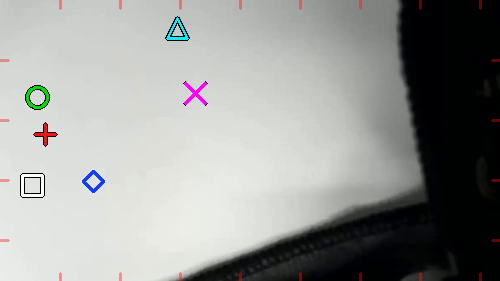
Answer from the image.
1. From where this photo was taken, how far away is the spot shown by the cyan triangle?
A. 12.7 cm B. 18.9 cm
B
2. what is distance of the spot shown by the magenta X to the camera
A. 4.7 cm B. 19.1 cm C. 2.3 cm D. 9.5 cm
B
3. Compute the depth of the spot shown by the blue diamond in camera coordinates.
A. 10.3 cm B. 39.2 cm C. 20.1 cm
C
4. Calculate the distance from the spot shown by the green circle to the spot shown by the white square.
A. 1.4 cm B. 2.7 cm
B
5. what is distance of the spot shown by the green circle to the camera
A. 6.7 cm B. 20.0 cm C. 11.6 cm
B
